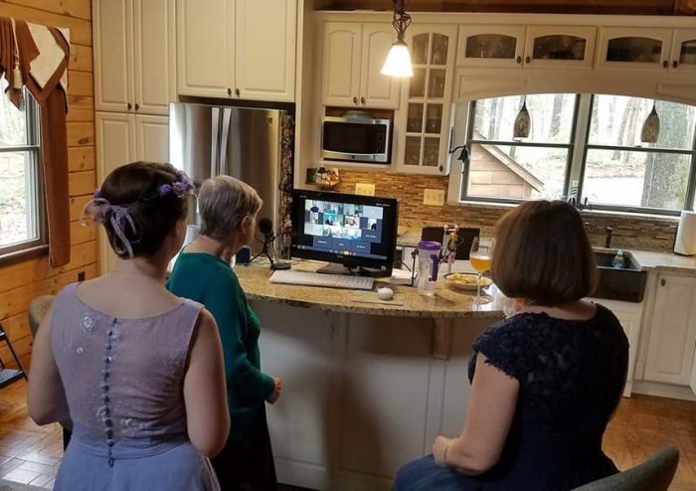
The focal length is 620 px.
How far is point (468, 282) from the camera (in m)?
2.473
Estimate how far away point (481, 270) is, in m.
2.361
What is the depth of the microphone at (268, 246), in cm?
267.6
